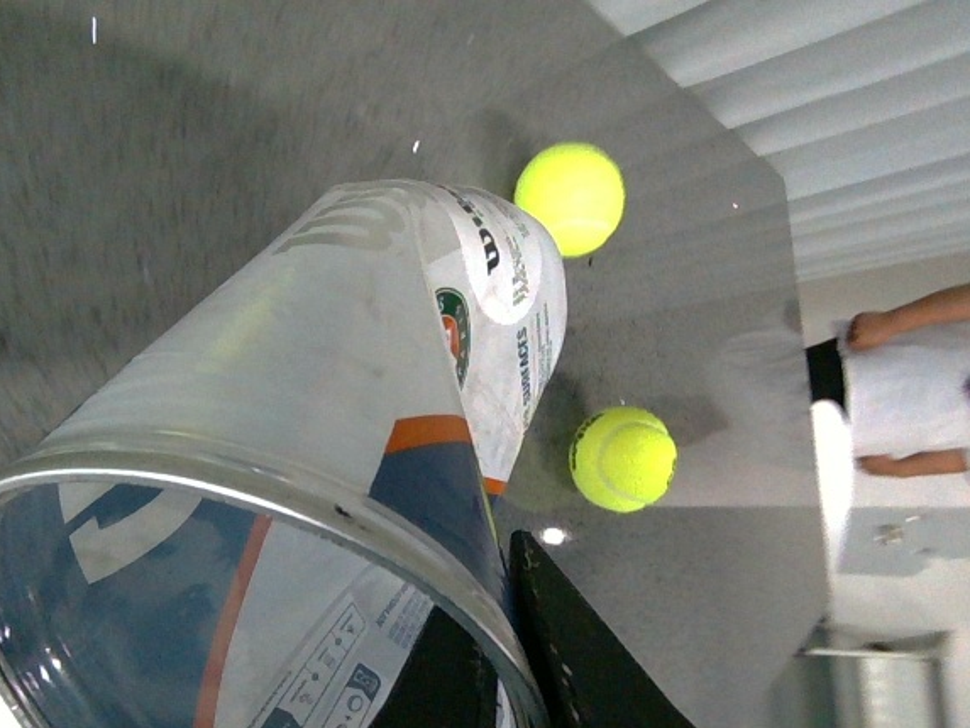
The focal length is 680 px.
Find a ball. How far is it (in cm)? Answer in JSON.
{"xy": [569, 187], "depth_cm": 38.4}
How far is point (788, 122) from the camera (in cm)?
80.9
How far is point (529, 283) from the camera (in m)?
0.20
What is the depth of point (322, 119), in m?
0.32
